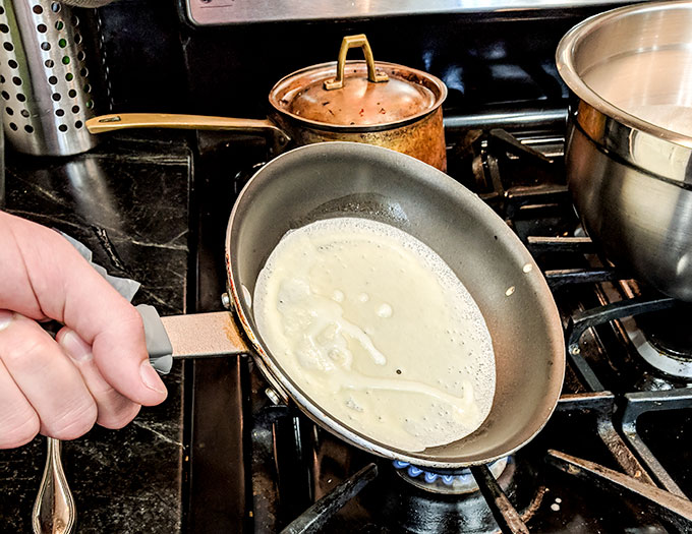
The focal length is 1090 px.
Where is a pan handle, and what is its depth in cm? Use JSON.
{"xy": [183, 123], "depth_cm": 77.3}
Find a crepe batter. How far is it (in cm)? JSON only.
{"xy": [378, 332], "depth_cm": 67.6}
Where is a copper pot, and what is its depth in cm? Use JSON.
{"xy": [334, 108], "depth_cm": 78.0}
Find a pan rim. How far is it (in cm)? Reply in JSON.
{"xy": [335, 422], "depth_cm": 57.6}
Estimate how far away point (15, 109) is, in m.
0.815
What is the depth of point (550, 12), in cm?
89.0
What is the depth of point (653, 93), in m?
0.816
